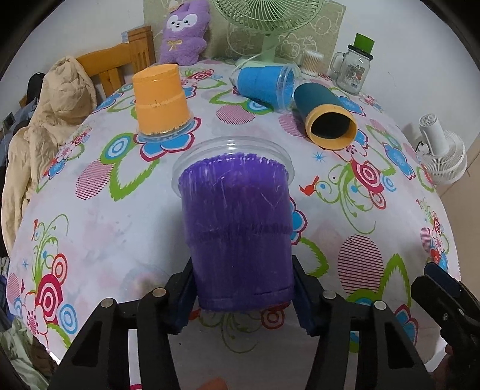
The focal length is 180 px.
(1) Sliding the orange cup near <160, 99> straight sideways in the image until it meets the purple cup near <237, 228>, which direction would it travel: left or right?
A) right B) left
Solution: A)
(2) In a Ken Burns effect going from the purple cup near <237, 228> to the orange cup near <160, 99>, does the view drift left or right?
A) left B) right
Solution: A)
